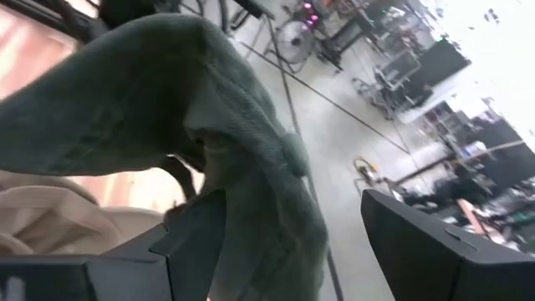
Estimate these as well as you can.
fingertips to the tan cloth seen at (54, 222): 13.6 in
